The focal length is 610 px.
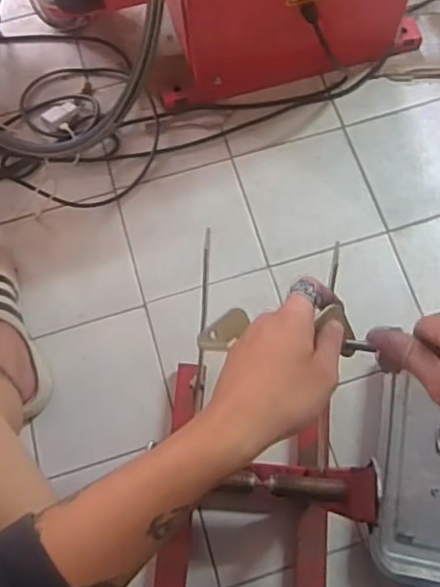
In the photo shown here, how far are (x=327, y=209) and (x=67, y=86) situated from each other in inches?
20.74

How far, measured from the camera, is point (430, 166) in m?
1.041

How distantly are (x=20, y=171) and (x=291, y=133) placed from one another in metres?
0.476

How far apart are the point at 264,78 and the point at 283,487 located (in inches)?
28.39

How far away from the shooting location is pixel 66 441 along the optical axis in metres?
0.943

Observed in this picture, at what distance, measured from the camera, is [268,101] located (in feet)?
3.576

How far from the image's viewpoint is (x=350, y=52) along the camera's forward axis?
98.3cm

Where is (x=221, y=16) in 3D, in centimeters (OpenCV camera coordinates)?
(0.2, -42.1, 88.8)

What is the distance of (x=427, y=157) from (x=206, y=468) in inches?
32.62

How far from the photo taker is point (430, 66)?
1.091 meters

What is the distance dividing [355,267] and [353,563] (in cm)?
42.7

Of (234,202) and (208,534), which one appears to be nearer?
(208,534)

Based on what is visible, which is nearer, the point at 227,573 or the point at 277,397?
the point at 277,397

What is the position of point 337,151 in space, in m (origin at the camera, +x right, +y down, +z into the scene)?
(0.207, -0.251, 1.052)

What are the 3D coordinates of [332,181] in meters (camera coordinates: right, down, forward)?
(0.193, -0.194, 1.033)

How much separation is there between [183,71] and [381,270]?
1.587ft

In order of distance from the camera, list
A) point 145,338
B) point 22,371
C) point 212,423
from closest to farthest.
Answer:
point 212,423
point 22,371
point 145,338

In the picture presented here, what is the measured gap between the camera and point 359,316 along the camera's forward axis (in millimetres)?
981

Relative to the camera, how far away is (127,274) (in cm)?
100.4

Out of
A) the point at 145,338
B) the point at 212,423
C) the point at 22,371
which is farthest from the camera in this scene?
the point at 145,338

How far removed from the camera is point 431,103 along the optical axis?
107.4 cm

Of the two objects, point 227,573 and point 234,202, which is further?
point 234,202

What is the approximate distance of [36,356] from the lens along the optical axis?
3.168 feet
